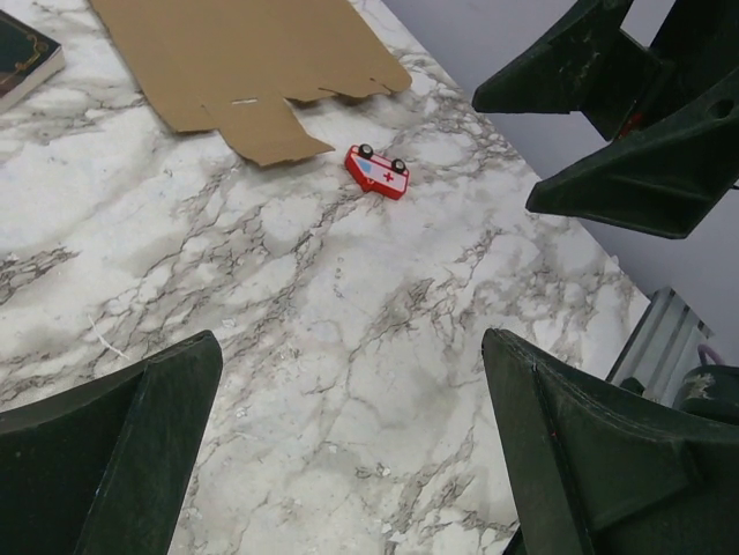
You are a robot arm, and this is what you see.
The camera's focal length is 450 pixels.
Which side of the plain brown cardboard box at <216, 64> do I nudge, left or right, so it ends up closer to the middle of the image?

left

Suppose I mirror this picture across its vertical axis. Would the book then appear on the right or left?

right

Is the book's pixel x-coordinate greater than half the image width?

no

